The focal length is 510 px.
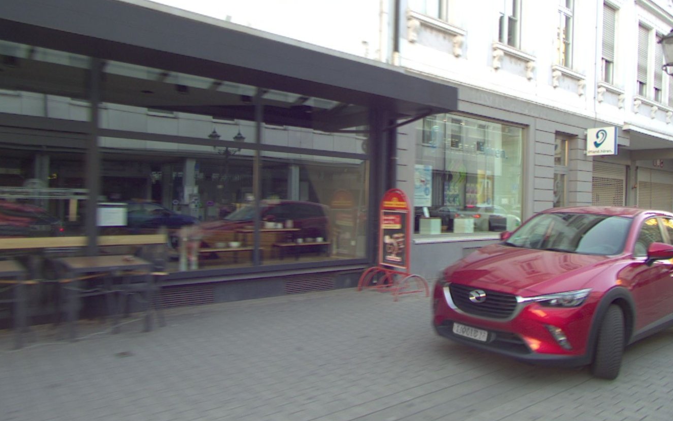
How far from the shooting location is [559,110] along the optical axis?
1269 centimetres

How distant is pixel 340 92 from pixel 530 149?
6.90 metres

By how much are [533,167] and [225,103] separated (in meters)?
7.31

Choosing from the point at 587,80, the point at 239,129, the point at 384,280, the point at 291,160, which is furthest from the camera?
the point at 239,129

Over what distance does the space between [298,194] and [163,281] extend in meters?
4.32

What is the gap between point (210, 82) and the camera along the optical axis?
799 centimetres

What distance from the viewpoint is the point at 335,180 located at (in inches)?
379

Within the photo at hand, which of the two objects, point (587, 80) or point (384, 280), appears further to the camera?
point (587, 80)

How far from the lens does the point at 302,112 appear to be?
9759mm

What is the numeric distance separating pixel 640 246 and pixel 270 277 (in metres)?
4.94

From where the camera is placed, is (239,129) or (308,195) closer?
(308,195)

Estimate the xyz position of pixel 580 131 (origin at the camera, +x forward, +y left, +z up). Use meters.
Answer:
(13.48, -6.56, 2.04)

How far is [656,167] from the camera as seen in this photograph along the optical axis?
21.7m

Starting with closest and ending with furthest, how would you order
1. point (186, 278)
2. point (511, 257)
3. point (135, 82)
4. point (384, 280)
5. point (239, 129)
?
1. point (511, 257)
2. point (186, 278)
3. point (135, 82)
4. point (384, 280)
5. point (239, 129)

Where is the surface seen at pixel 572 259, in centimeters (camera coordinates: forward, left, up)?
(474, -221, -44)

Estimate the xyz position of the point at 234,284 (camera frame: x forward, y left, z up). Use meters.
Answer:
(7.39, 1.48, -1.04)

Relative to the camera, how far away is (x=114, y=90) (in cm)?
869

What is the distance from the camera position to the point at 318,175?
1005 centimetres

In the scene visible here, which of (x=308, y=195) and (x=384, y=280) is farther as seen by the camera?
(x=308, y=195)

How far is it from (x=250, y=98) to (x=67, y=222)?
4.11m

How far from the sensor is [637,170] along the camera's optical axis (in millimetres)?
20305

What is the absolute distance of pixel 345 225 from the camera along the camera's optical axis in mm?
9374

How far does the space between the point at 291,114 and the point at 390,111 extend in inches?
96.0
